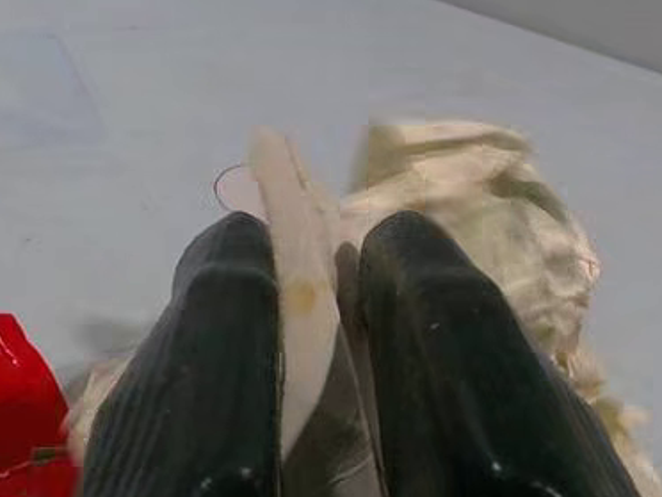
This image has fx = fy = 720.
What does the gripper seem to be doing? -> It seems to be picking up or handling a piece of crumpled, pale material.
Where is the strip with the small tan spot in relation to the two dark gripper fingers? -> Between the two fingers
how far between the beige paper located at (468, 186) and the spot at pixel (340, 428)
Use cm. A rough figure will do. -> 7 centimeters
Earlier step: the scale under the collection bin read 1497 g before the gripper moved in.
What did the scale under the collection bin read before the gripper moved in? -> The scale read 1497 g.
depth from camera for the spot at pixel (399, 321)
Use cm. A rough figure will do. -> 8 centimeters
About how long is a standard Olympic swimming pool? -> A standard Olympic swimming pool is 50 metres long.
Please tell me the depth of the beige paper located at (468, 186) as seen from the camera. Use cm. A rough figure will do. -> 14 centimeters
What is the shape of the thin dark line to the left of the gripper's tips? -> A curved arc
